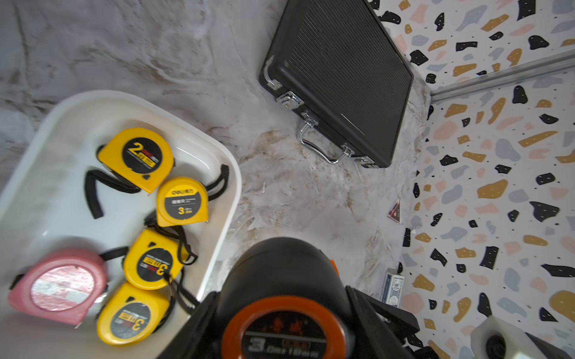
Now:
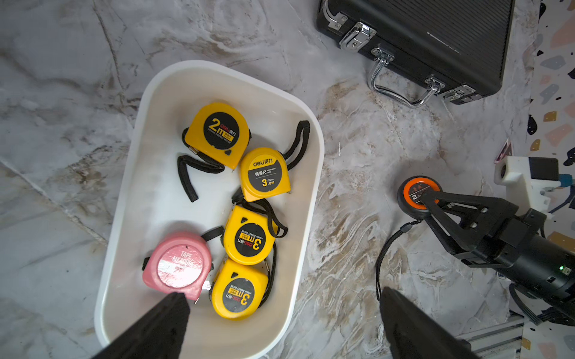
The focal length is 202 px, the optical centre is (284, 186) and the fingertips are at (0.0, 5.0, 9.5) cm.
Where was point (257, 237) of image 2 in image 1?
[164, 262]
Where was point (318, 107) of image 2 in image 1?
[250, 147]
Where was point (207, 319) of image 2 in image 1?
[89, 344]
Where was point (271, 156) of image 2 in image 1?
[192, 187]
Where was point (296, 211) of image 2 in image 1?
[208, 240]
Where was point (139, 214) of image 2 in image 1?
[21, 227]
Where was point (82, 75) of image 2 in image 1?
out of view
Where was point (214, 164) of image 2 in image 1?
[129, 184]
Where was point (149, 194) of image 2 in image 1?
[40, 205]
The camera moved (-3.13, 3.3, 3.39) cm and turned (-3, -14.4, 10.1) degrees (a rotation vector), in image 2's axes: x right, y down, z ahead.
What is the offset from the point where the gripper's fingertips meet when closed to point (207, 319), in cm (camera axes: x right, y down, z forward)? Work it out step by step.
Match in image 1: (89, 344)
Lens distortion: small, but non-square pixels can throw off triangulation
Estimated depth ~ 22.1 cm
Right of the camera ~ -8.3 cm
Down from the camera ~ 13.6 cm
From the fingertips = (right, down, depth) - fingertips = (-8.3, 13.6, 22.1) - (0.0, 5.0, 9.5) = (-8.3, 8.6, 12.6) cm
Would closing now pinch that exact spot? no
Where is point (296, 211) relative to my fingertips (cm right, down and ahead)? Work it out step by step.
Match in image 1: (208, 240)
Lens distortion: small
With the camera's turn undone = (208, 240) rotated by (3, 14.4, -10.1) degrees = (271, 234)
Shift in x = 271 - 296 = -25 px
Pixels from centre = 271 - 284 = -13 px
Depth = (focal length * move right - pixels from centre * move ahead) / shift = (202 * (-3.13) - (-13) * 3.39) / (-25) = (-632.26 - (-44.07)) / (-25) = -588.19 / (-25) = 23.5 cm
Right of the camera ~ 1.4 cm
Down from the camera ~ 2.6 cm
From the fingertips = (right, down, depth) - fingertips = (1.4, 2.6, 23.5) - (0.0, 5.0, 9.5) = (1.4, -2.4, 14.0) cm
Would closing now pinch that exact spot? no
